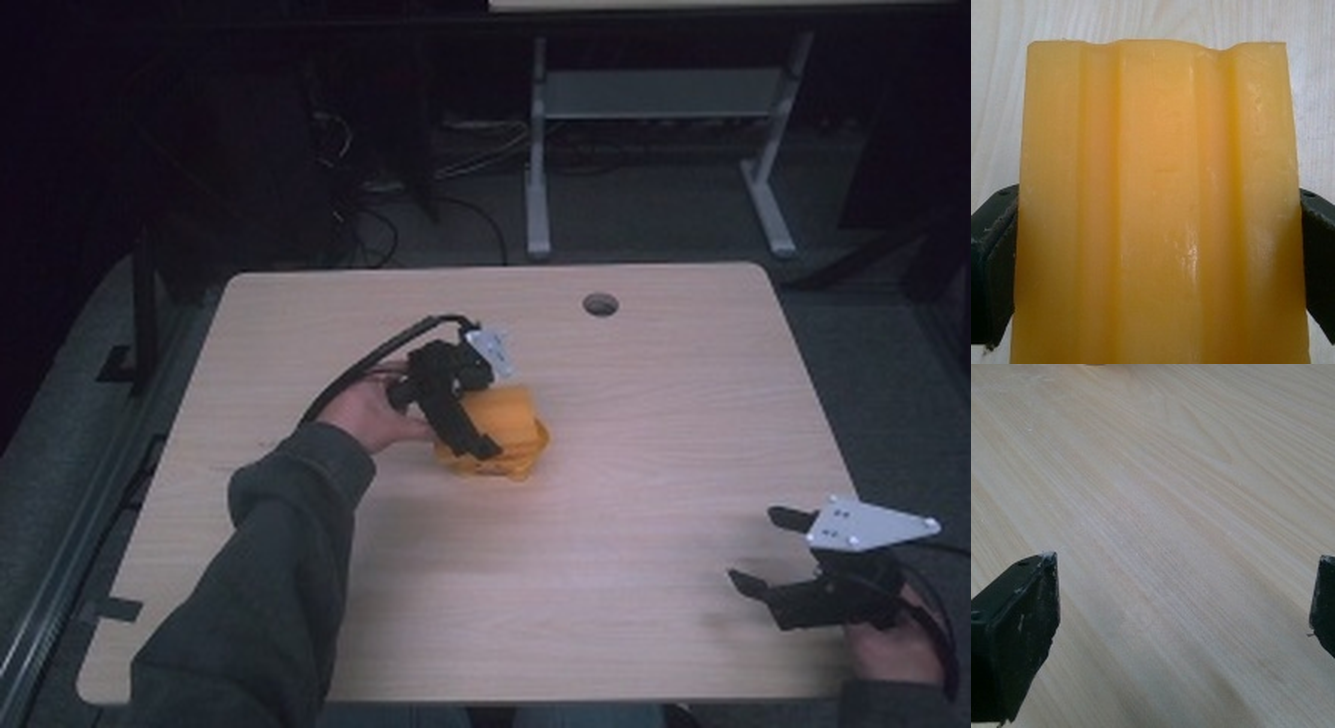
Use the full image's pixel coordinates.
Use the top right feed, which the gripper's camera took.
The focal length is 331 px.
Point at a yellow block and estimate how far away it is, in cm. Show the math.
Position in the image: (1158, 227)
Opposite edges: (1018, 202), (1299, 202)
Span in pixels = 1299 - 1018 = 281 px
Actual span ≈ 6.6 cm
Depth = focal length × actual span / span in pixels = 331 × 6.6 / 281 = 7.8 cm
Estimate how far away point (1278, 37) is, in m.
0.20
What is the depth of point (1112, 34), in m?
0.20
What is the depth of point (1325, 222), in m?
0.07
